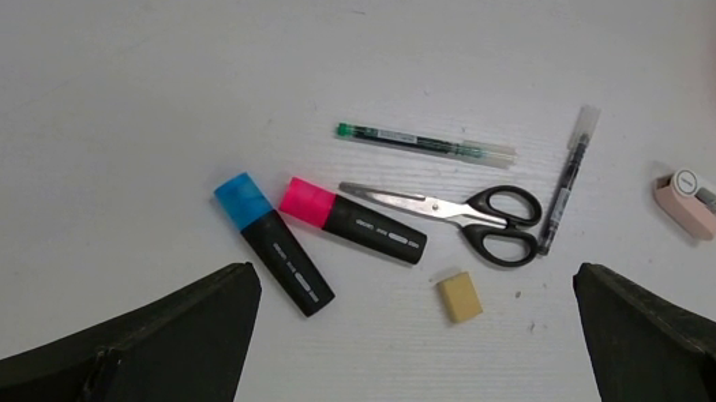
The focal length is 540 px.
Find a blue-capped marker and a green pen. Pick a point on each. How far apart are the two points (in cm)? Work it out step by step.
Blue-capped marker: at (247, 207), depth: about 34.8 cm
Green pen: at (468, 150), depth: about 41.2 cm
Gap in the image plane: about 15.5 cm
Depth gap = 41.2 - 34.8 = 6.4 cm
Distance = sqrt(gap in the image plane^2 + depth gap^2) = sqrt(15.5^2 + 6.4^2) = 16.8 cm
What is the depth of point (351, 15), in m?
0.413
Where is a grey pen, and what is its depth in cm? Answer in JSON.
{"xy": [589, 113], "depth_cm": 46.3}
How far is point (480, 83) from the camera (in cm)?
43.6
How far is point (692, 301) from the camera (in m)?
0.457
